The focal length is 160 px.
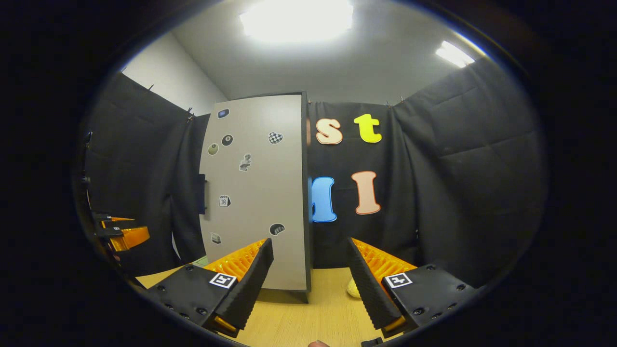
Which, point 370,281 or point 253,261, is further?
point 253,261

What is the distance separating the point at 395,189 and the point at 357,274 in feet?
3.049

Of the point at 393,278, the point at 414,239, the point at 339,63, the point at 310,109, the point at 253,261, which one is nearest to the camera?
the point at 393,278

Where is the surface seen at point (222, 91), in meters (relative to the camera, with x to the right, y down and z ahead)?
(-1.495, -1.670, 1.927)

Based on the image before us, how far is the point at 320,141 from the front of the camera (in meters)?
1.013

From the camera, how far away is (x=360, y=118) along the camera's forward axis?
3.550 ft

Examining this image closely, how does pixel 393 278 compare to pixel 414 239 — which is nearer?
pixel 393 278

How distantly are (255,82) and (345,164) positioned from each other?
7.361 feet

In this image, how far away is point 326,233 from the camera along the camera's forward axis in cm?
84.0

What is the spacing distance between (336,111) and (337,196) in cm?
78.0

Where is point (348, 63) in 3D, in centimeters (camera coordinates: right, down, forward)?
(55.3, -184.0, 155.9)

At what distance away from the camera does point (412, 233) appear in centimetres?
76.4

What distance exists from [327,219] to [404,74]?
2564 mm

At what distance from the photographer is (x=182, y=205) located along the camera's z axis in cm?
69.6

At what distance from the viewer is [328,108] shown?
114.1 cm

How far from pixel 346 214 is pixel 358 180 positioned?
24.5 centimetres

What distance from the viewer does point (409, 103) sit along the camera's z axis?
88.4cm

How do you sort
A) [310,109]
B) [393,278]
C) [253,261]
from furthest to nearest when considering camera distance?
[310,109] > [253,261] > [393,278]

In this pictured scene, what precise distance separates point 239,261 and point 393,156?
3.526ft

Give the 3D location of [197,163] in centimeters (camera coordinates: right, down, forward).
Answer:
(-73.0, -10.3, 80.2)

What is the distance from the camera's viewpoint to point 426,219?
2.237ft

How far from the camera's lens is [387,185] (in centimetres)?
90.3

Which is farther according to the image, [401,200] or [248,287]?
[401,200]
